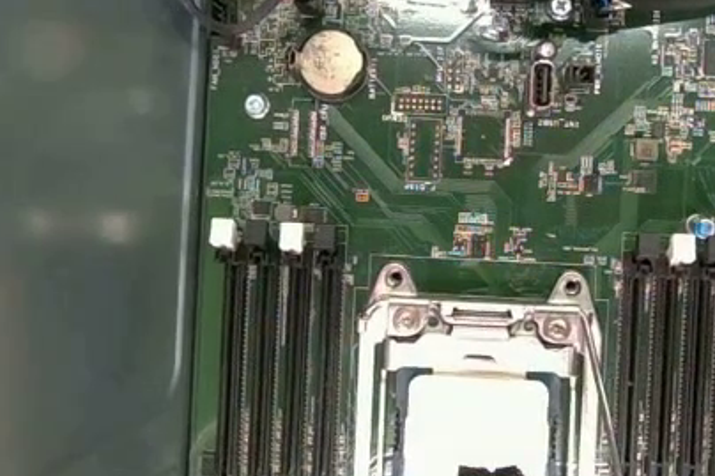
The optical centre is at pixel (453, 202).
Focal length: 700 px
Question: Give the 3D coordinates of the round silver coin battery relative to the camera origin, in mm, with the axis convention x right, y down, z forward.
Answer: (-39, -44, 217)

